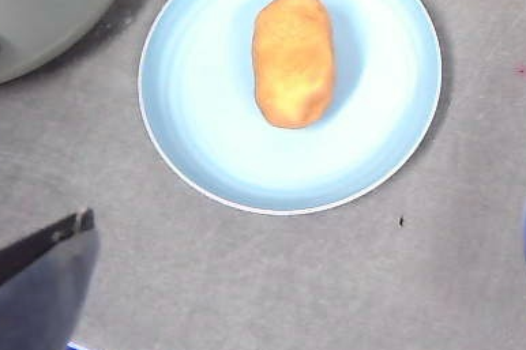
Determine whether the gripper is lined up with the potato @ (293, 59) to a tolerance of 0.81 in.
no
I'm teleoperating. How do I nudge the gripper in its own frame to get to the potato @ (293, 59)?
0.5 in left, then 1.3 in down, then 9.4 in forward
